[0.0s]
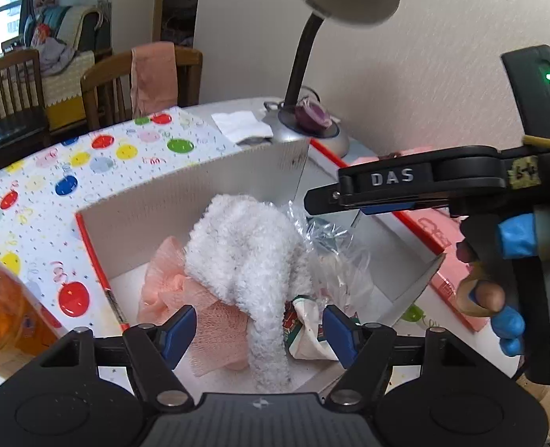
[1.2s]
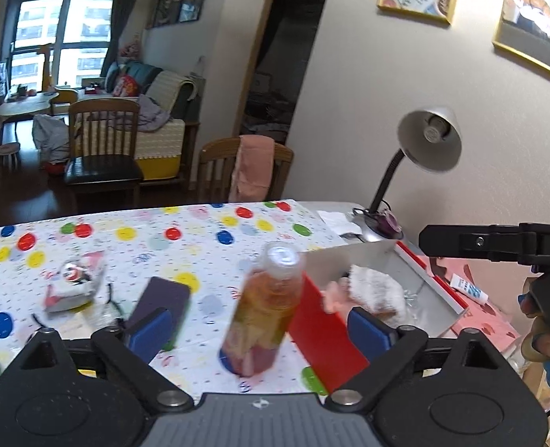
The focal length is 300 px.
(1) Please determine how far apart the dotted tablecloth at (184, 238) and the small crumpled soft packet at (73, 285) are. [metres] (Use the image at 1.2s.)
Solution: I'd say 0.244 m.
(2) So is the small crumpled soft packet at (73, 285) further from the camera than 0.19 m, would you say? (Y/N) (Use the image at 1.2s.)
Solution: Y.
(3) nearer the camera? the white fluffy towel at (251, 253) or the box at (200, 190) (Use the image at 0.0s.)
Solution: The closer one is the white fluffy towel.
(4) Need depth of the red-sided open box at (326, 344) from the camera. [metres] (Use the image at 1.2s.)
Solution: Roughly 0.349 m.
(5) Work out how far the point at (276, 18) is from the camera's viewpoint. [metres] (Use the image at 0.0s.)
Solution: About 0.635 m from the camera.
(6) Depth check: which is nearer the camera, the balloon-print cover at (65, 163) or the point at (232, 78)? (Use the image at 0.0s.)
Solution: The balloon-print cover at (65, 163), it seems.
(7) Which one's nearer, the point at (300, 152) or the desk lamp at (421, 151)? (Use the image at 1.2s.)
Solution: The desk lamp at (421, 151), by the look of it.
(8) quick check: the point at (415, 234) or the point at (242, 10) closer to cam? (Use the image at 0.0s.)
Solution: The point at (415, 234) is in front.
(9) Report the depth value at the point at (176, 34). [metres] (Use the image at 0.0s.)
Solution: Depth: 2.540 m.
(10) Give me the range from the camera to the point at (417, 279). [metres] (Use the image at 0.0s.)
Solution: It's roughly 0.274 m from the lens.
